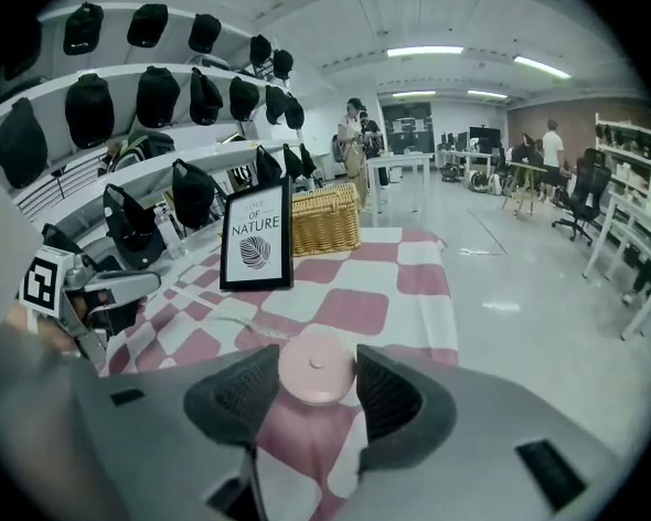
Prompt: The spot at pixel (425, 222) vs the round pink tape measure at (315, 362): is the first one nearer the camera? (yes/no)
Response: no

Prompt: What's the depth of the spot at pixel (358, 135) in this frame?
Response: roughly 176.3 centimeters

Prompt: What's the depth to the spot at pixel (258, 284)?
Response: roughly 26.2 centimeters

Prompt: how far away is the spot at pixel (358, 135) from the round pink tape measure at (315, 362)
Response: roughly 235.2 centimeters

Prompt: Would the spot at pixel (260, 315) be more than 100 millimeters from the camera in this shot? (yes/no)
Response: yes

